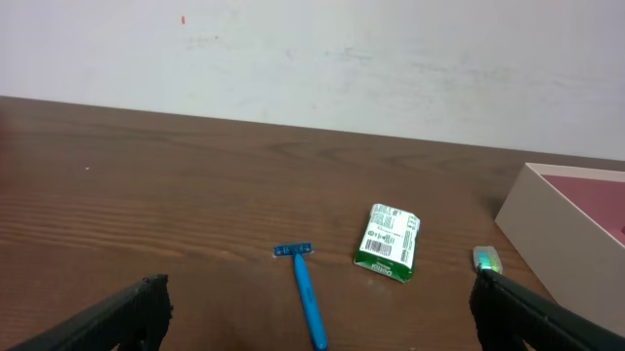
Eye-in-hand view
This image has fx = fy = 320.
How far away does the spot at 594,179 sit from the point where this was shot? [m]
around 0.390 meters
Which is farther out, the spot at 11,174 or the spot at 360,38?
the spot at 360,38
What is the distance between the camera and the spot at 359,259? [m]
around 0.321 meters
Who's farther from the camera here, the spot at 216,156 or the spot at 152,97?
the spot at 152,97
